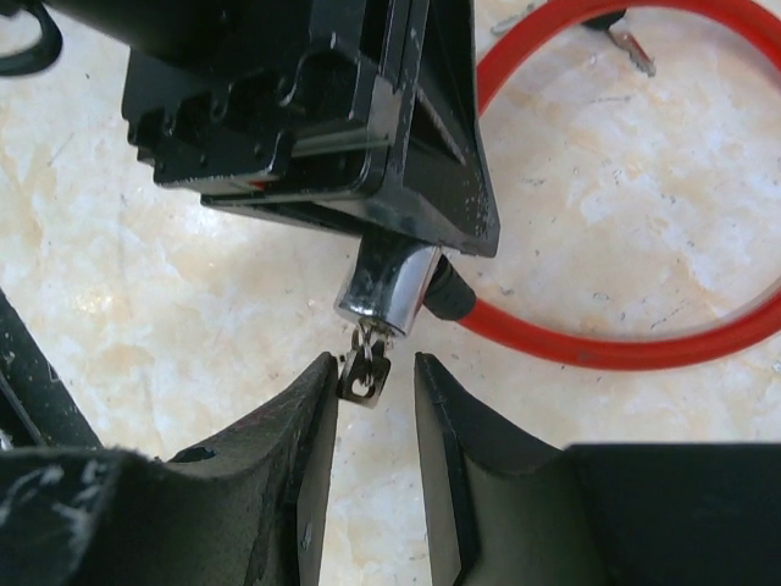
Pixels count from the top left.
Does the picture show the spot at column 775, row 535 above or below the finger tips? below
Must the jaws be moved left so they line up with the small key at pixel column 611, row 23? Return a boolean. false
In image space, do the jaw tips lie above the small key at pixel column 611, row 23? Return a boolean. false
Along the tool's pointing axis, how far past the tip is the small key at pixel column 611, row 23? 16.6 cm
